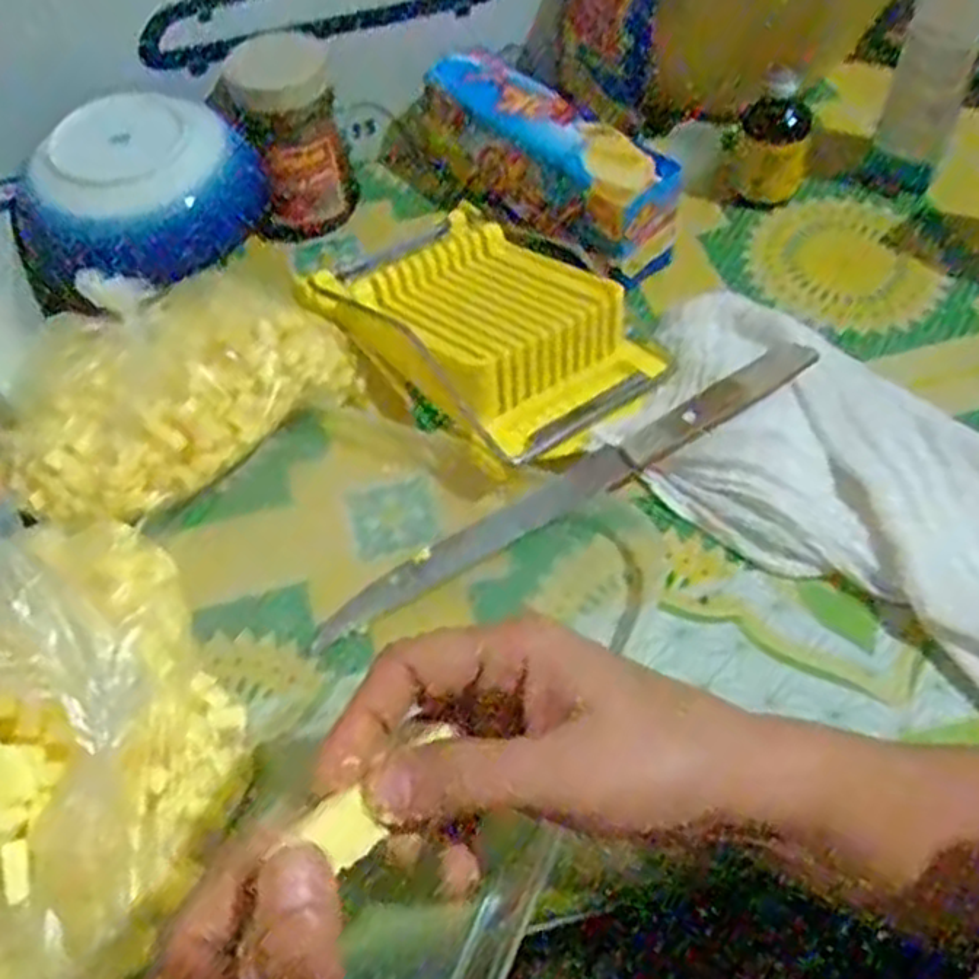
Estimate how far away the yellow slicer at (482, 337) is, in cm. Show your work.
Edges: (299, 282), (667, 370)
Real size ≈ 20.0 cm
Size in the image = √((667 - 299)² + (370 - 282)²) = 378 px
Focal length ≈ 960 px
Distance = focal length · real size / size in the image = 960 · 20.0 / 378 = 50.8 cm
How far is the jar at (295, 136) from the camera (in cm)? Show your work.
Edges: (262, 35), (304, 240)
Real size ≈ 12.4 cm
Size in the image = √((304 - 262)² + (240 - 35)²) = 209 px
Distance = focal length · real size / size in the image = 960 · 12.4 / 209 = 57.0 cm
